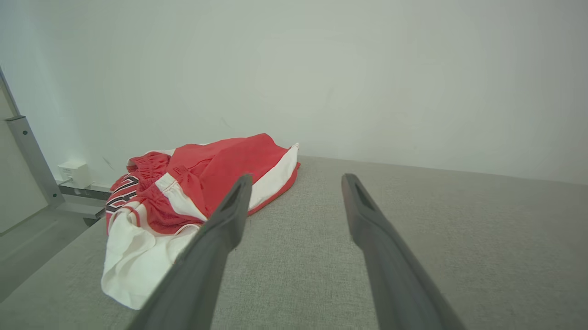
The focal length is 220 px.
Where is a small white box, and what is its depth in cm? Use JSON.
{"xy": [73, 173], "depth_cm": 77.5}
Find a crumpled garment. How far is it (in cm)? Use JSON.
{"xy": [198, 191], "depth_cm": 25.4}
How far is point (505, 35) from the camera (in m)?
0.511
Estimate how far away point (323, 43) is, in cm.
56.5
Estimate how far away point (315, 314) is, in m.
0.202
